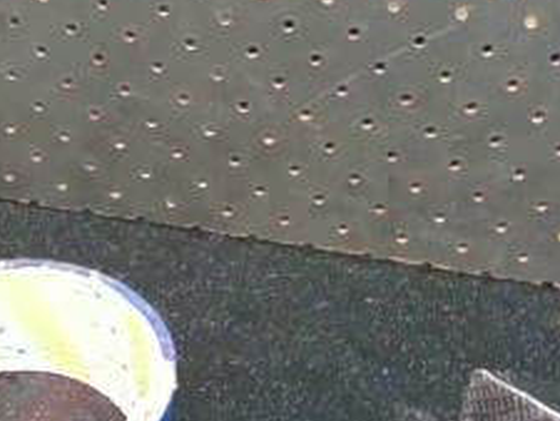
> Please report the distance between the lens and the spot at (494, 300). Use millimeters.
381
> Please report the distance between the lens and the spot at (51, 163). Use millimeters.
366
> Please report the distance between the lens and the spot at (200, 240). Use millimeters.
380
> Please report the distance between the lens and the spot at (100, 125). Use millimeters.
357
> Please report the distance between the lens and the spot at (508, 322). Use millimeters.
371
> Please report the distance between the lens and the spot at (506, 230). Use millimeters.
380
